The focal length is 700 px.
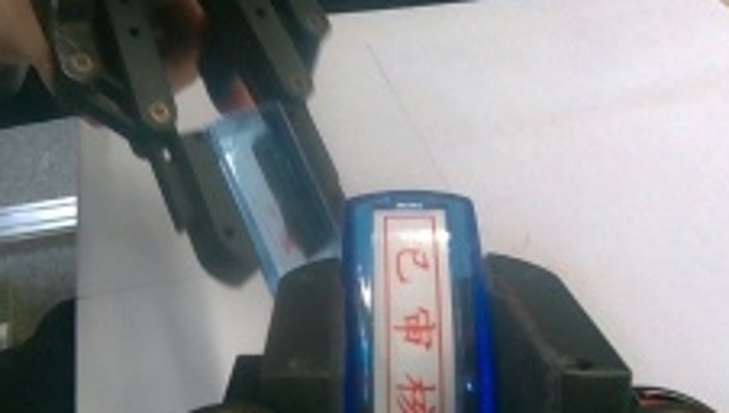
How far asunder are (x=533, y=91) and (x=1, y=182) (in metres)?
1.251

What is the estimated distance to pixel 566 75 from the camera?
0.487 m

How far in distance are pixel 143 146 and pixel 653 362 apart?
23.8cm

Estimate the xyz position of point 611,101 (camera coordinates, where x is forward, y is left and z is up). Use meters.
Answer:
(0.466, -0.160, 0.067)

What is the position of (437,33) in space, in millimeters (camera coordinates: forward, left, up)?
(523, -52, 124)

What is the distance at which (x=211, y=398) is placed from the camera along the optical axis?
0.287 metres

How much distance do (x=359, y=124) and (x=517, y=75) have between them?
122 millimetres

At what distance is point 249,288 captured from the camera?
33.2 centimetres

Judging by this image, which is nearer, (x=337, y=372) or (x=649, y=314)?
(x=337, y=372)

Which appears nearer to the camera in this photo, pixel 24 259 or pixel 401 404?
pixel 401 404

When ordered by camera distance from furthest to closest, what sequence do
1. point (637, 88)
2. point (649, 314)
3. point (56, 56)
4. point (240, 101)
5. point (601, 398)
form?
1. point (637, 88)
2. point (649, 314)
3. point (240, 101)
4. point (56, 56)
5. point (601, 398)

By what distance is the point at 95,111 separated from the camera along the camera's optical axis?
0.637ft

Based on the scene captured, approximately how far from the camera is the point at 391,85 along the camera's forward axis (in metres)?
0.471

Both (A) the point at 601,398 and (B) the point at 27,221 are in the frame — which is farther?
(B) the point at 27,221

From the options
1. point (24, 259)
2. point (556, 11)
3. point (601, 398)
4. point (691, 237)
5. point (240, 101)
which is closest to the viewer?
point (601, 398)

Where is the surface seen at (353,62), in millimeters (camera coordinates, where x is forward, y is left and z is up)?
(490, 8, 97)

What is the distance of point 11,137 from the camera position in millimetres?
1502

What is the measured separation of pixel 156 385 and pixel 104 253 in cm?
8.9

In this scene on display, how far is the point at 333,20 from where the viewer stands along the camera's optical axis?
1.754 feet

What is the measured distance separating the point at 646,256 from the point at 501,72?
0.180 metres

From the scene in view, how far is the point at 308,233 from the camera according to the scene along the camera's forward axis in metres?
0.194

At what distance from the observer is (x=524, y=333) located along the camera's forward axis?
0.082 m

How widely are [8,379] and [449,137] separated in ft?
0.921
